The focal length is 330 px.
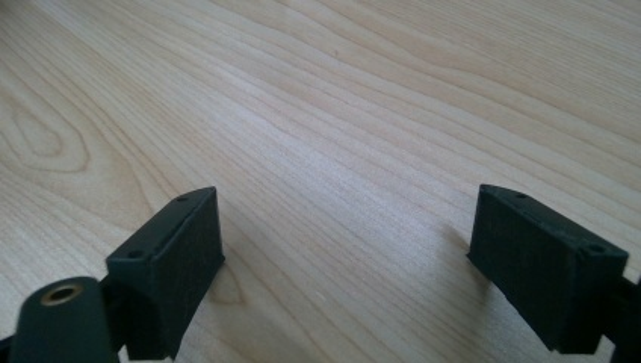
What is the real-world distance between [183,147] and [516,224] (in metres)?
0.11

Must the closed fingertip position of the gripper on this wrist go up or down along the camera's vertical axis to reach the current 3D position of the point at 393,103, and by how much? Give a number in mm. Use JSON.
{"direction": "up", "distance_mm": 38}

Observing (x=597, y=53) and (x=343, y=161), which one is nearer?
(x=343, y=161)

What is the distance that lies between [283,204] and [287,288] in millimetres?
28

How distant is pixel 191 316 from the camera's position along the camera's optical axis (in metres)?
0.07

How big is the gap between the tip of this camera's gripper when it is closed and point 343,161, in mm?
16

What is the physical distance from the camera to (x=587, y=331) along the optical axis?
6.1cm

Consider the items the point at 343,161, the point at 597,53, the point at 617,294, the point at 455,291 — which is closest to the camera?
the point at 617,294

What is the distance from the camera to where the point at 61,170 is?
11.8cm

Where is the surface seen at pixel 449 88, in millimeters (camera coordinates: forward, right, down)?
(139, 55, -39)

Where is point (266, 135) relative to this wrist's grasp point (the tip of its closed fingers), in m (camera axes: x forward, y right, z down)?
(0.014, -0.029, -0.024)

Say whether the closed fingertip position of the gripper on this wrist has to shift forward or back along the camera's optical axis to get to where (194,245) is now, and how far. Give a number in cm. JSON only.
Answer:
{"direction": "back", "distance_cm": 3.9}

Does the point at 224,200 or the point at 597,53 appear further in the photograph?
the point at 597,53

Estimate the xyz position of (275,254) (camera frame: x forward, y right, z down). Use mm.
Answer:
(104, -14, 23)

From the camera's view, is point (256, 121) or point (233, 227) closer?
point (233, 227)

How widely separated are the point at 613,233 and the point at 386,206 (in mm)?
75

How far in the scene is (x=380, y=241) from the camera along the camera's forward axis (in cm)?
10.6

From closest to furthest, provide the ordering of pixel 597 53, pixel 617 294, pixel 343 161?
pixel 617 294
pixel 343 161
pixel 597 53

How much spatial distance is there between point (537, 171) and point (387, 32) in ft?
0.29

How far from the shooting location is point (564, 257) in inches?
2.38

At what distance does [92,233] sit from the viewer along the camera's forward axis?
0.11 m

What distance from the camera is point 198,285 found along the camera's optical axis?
0.08 meters

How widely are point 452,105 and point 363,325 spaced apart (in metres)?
0.09

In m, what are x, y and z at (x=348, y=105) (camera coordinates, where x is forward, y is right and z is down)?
(0.134, 0.012, -0.031)

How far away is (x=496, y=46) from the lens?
152 mm

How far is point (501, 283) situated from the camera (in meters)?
0.08

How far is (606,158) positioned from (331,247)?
10.9cm
